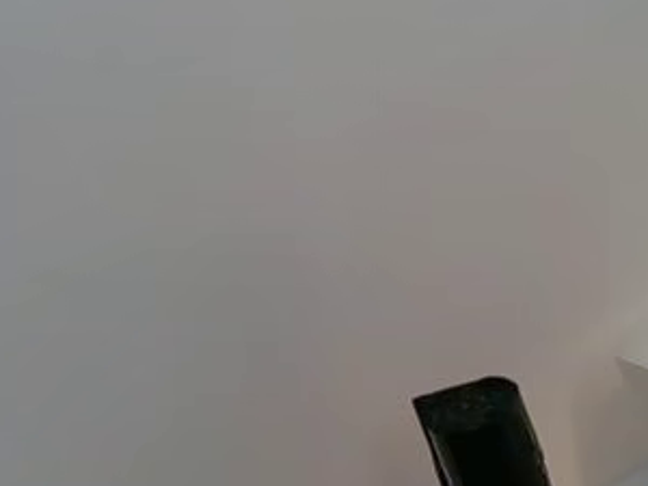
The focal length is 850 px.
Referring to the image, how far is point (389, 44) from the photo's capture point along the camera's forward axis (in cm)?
46.8

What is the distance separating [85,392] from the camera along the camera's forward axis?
1.415ft

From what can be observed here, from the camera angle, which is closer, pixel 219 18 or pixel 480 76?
pixel 219 18

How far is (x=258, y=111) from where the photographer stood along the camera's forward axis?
1.466ft

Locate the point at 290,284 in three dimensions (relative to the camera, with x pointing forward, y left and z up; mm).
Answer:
(462, 17, -22)

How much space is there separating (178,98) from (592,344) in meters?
0.30

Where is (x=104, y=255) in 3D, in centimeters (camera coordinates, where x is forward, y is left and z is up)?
(42.9, 10.5, -0.7)

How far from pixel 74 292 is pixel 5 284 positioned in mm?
30

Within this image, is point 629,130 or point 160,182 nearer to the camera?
point 160,182

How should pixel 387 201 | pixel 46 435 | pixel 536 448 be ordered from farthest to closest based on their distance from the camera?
pixel 387 201 > pixel 46 435 > pixel 536 448

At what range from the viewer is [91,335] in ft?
1.41

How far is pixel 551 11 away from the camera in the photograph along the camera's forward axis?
0.50m

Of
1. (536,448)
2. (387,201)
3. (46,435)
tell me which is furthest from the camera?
(387,201)

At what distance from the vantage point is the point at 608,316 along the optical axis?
0.53 meters

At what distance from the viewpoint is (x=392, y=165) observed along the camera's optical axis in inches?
18.68

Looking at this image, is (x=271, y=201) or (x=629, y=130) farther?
(x=629, y=130)

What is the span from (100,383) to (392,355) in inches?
6.18

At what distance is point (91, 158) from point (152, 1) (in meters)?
0.08

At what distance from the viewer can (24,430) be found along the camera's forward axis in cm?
42.3

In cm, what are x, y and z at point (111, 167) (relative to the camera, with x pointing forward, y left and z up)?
(42.6, 10.1, 3.6)

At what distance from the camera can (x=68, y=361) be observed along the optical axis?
0.43 metres

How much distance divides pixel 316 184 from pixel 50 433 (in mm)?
181

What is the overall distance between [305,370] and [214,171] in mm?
117
